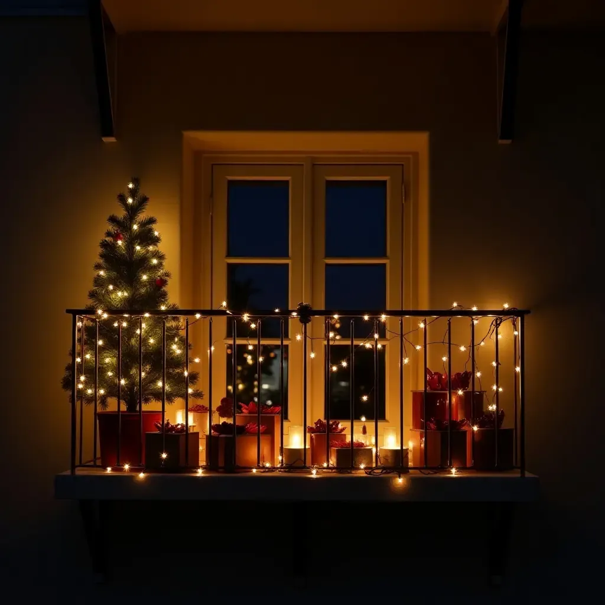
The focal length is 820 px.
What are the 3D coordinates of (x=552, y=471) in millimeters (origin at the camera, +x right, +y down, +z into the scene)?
(1410, 956, 4625)

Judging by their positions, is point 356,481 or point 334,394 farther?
point 334,394

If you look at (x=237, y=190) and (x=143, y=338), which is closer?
(x=143, y=338)

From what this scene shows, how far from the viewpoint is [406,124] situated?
15.8 feet

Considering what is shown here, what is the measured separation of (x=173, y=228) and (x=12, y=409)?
139cm

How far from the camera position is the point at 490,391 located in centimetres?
464

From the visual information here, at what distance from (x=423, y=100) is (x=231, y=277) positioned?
157 centimetres

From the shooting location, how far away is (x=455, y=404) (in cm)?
432

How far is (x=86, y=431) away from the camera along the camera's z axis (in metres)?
4.65

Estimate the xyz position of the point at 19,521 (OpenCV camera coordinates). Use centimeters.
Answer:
(-162, 126, 469)

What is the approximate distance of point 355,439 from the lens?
179 inches

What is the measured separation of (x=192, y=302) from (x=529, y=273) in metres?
2.00

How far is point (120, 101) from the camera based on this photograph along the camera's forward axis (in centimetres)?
485

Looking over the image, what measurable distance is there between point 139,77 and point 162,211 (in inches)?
32.6

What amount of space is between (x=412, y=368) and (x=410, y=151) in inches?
52.3

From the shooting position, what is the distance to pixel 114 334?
4.36m

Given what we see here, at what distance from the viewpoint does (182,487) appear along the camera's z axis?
13.3 feet

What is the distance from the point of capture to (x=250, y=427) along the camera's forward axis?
4.21 meters

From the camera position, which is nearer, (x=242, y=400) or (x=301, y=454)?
(x=301, y=454)

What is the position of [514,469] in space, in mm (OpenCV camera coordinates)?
(1097, 865, 4230)

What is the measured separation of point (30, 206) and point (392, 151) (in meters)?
2.19
